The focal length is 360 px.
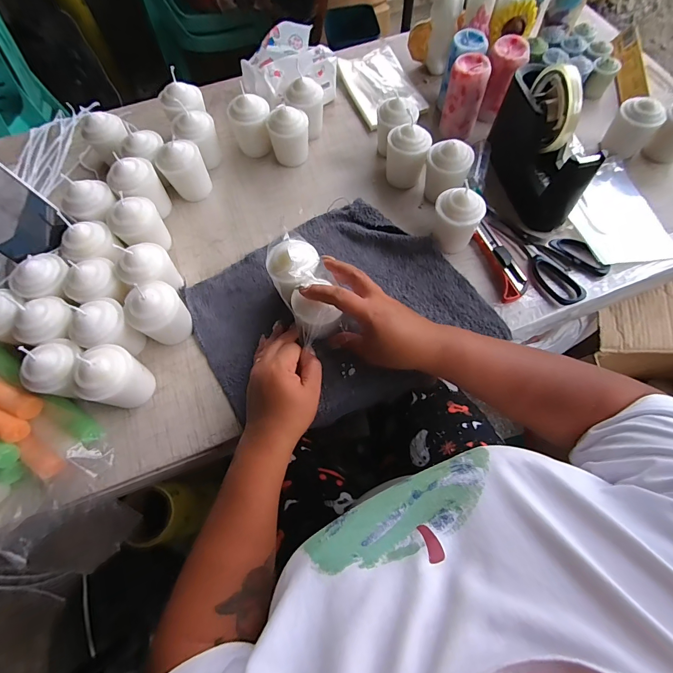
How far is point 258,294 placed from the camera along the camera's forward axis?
45.2cm

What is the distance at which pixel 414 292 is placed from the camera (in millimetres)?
443

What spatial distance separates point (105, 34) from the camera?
5.219 feet

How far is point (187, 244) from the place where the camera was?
491 millimetres

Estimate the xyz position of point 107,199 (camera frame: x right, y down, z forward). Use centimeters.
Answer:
(-28.2, -16.9, 44.9)

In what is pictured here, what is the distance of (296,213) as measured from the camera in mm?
509

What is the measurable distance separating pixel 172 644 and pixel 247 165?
0.565 metres

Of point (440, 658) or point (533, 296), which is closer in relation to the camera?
point (440, 658)

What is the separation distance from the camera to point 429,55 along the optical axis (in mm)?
597

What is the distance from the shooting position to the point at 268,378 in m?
0.345

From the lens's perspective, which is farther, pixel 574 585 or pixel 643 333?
pixel 643 333

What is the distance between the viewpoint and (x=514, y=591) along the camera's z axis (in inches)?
7.52

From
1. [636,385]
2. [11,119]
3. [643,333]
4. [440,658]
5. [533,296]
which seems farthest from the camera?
[11,119]

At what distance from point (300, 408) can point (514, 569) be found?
0.210 meters

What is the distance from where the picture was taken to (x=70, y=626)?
2.956 ft

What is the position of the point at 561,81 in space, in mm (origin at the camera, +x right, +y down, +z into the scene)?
(253, -286, 401)

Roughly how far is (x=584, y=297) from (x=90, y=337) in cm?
55.9

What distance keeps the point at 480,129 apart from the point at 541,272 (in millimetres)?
270

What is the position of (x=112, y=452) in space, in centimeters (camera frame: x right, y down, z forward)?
(-23.4, 12.1, 37.6)

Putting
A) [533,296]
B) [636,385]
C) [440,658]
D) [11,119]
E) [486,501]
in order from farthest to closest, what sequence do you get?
[11,119]
[533,296]
[636,385]
[486,501]
[440,658]

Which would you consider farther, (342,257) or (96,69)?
(96,69)

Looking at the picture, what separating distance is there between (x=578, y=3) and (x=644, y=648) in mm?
800

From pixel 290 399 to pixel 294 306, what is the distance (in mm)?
99
